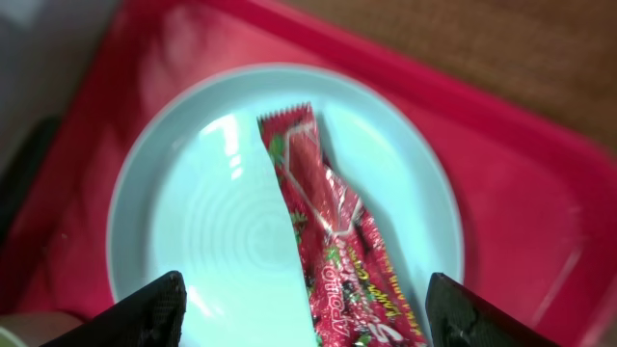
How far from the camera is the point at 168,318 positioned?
0.274 feet

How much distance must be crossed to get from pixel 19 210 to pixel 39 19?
120mm

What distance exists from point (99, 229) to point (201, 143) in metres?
0.094

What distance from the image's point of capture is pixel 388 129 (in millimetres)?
149

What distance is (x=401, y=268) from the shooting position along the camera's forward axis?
0.505 ft

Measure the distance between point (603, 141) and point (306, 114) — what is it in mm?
142

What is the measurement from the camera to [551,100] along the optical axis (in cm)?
15.2

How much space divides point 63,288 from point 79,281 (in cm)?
1.4

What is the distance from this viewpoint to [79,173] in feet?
0.677

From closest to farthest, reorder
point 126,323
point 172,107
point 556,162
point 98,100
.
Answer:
point 126,323 < point 556,162 < point 172,107 < point 98,100

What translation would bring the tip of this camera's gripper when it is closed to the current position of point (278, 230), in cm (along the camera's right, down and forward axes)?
(-1.5, -0.3, 7.7)

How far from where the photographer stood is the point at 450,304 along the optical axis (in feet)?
0.262

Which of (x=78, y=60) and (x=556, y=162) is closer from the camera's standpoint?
(x=556, y=162)

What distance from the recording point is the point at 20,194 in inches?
7.79

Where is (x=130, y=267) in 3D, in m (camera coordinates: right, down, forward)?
(-0.100, 0.054, 0.178)

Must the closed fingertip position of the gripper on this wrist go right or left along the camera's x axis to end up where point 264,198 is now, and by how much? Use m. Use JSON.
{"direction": "left", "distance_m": 0.023}

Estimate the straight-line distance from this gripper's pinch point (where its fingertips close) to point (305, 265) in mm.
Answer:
63

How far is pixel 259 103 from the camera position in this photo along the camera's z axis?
168mm

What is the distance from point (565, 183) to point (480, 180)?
0.036m

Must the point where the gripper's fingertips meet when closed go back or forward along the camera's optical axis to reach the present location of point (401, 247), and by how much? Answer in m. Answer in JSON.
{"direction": "forward", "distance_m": 0.059}

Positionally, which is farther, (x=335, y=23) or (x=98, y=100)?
(x=98, y=100)

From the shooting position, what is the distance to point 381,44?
171 mm

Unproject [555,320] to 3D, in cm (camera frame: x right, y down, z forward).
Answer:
(11.4, 6.7, 14.1)

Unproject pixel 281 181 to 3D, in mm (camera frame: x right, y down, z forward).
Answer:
(-12, 4, 156)

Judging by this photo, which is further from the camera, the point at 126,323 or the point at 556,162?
the point at 556,162

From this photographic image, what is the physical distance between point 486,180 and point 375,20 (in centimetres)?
10.4

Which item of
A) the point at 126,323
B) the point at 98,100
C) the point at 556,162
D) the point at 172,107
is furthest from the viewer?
the point at 98,100
